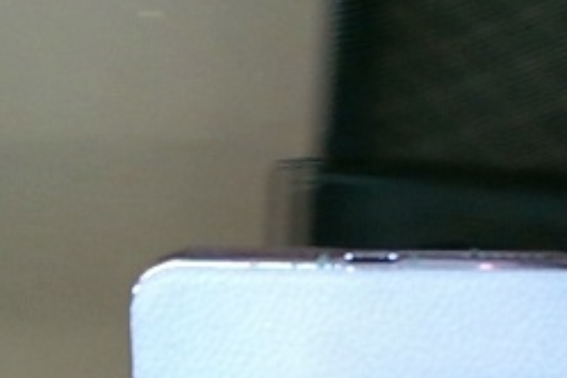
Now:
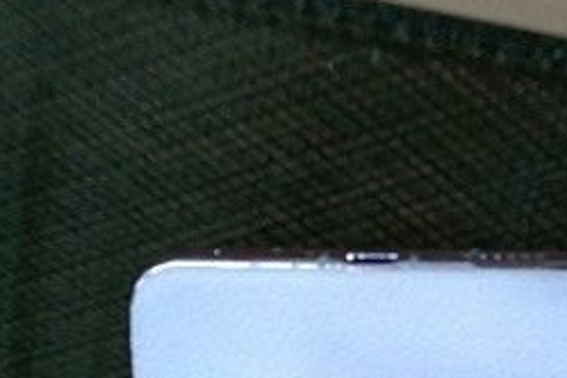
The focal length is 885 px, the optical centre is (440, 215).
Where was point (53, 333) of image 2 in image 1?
[455, 45]
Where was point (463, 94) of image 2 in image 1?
out of view
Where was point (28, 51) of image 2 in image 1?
out of view
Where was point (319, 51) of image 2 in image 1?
out of view
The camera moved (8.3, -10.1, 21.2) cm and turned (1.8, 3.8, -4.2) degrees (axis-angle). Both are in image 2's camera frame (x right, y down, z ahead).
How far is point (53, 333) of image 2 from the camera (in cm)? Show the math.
In image 1: (455, 45)
Lens distortion: small
Without the rotation = (455, 45) rotated by (-1.8, -3.8, 4.2) degrees = (408, 73)
Disparity in x = 408 − 53 = 355 px
Pixels from centre = 408 − 440 = -32 px
Depth = (focal length × move right − pixels from centre × move ahead) ÷ disparity = (885 × 8.3 − (-32) × 21.2) ÷ 355 = (7345.5 − (-678.4)) ÷ 355 = 8023.9 ÷ 355 = 22.6 cm
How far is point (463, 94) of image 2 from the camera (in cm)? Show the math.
In image 1: out of view, so can't triangulate
Depth ≈ 21.4 cm
